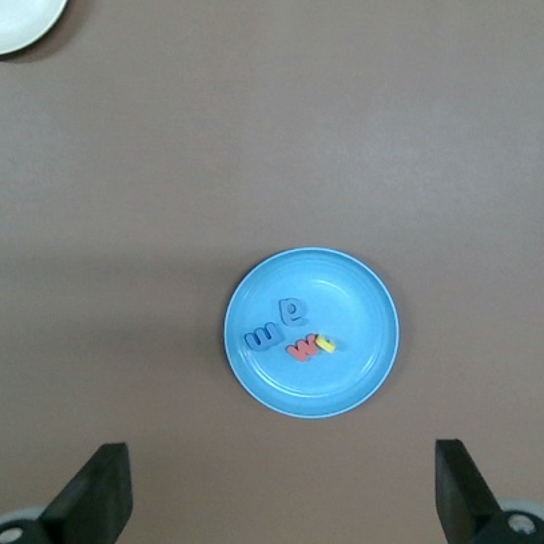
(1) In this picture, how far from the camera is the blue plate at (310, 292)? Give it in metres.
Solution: 0.600 meters.
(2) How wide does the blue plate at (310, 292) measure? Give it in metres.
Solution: 0.197 meters.
